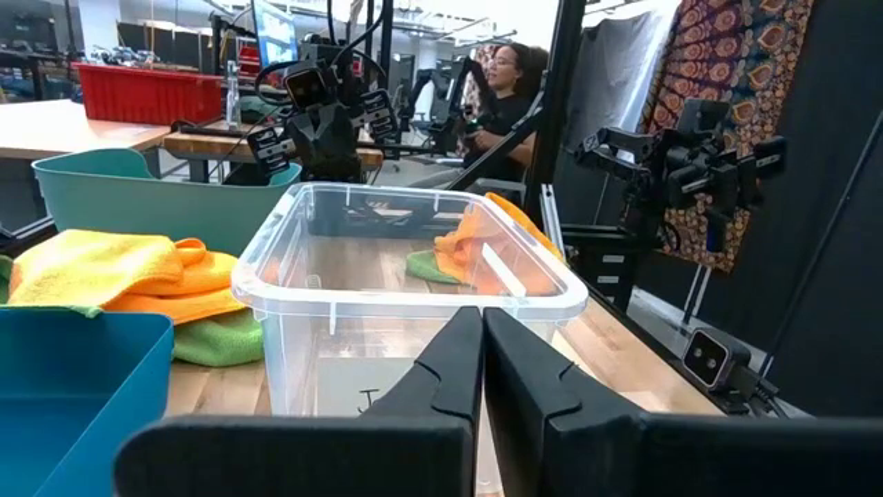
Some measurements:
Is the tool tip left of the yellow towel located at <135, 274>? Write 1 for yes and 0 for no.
0
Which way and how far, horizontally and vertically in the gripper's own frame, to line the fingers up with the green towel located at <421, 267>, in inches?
left by 1.4in, then down by 4.8in
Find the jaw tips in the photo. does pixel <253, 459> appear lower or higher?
lower
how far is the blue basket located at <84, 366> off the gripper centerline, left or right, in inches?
left by 11.0in
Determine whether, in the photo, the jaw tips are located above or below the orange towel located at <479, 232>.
below
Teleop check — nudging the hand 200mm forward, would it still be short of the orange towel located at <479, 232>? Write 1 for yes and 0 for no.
1
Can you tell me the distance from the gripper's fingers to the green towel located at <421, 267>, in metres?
roughly 0.370m
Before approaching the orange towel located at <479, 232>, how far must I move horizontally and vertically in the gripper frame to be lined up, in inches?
right by 0.9in, then down by 2.9in
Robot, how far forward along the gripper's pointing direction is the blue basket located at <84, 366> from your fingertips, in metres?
roughly 0.184m
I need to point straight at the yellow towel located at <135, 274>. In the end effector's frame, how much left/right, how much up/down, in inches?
left by 10.8in, then down by 3.6in
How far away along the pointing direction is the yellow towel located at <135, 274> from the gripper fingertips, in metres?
roughly 0.252m
